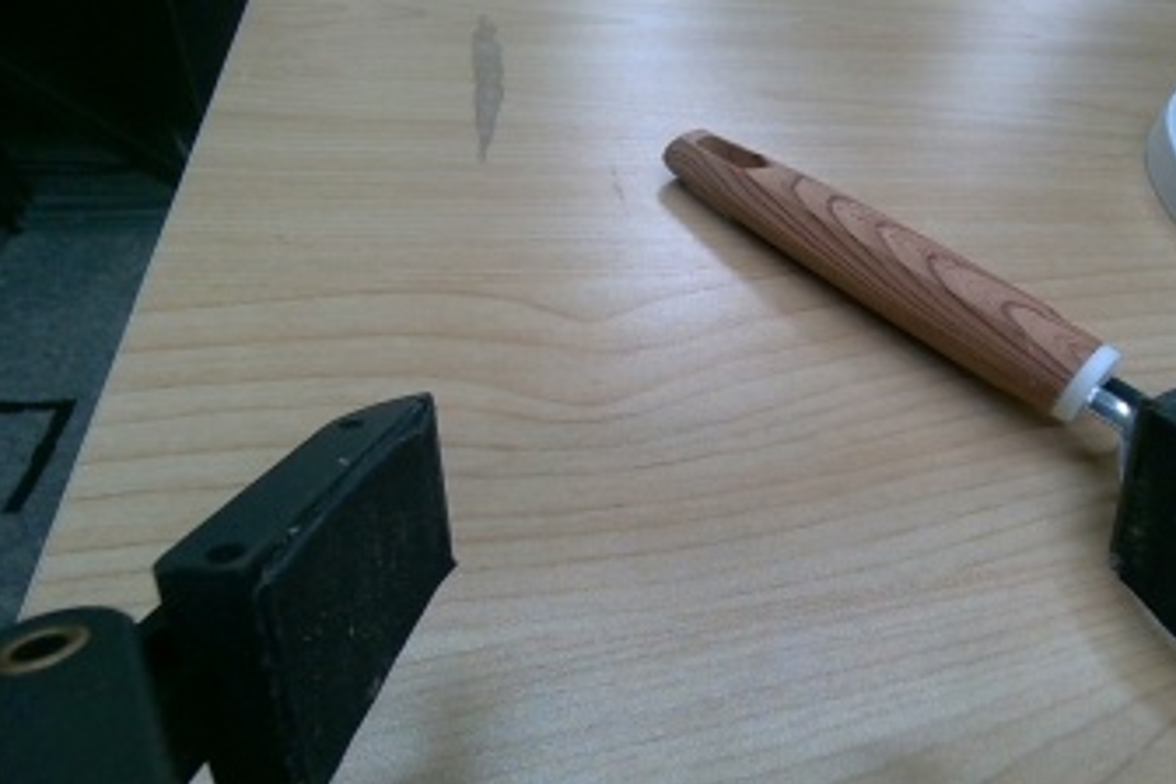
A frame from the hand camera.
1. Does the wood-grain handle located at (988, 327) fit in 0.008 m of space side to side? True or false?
false
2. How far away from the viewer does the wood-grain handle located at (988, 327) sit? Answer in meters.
around 0.159 m
